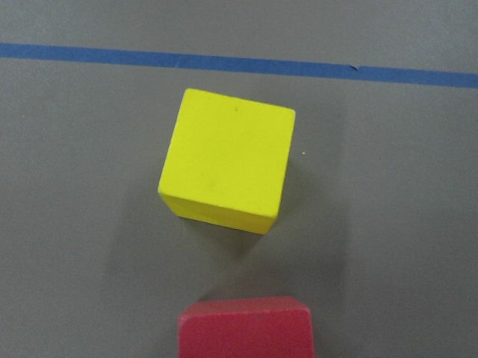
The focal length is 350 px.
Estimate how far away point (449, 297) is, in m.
0.185
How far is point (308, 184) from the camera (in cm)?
20.0
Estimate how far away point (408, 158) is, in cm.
20.5
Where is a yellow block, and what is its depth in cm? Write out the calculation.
Pixel: (222, 174)
Opposite edges: (169, 149), (284, 173)
Span in pixels = sqrt((284 - 169)^2 + (173 - 149)^2) = 117 px
True span ≈ 5.0 cm
Distance = focal length * true span / span in pixels = 350 * 5.0 / 117 = 15.0 cm
